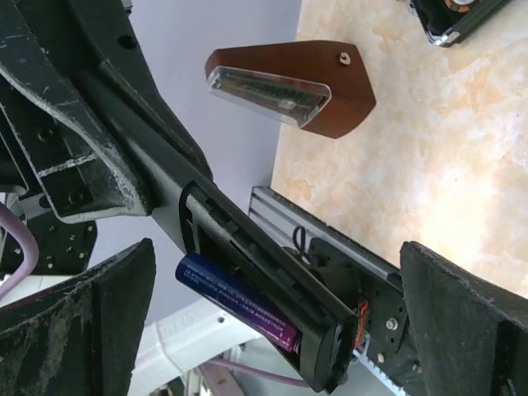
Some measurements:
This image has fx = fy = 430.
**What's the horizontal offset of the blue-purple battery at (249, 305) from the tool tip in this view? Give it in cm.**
left 0.7cm

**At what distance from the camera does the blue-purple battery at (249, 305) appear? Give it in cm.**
11.8cm

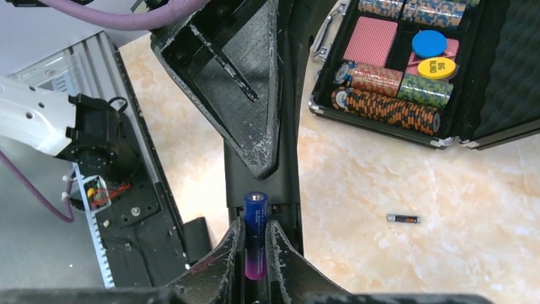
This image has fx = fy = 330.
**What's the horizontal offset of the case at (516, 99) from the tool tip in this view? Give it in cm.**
right 30.6cm

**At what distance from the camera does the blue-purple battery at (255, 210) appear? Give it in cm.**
13.7cm

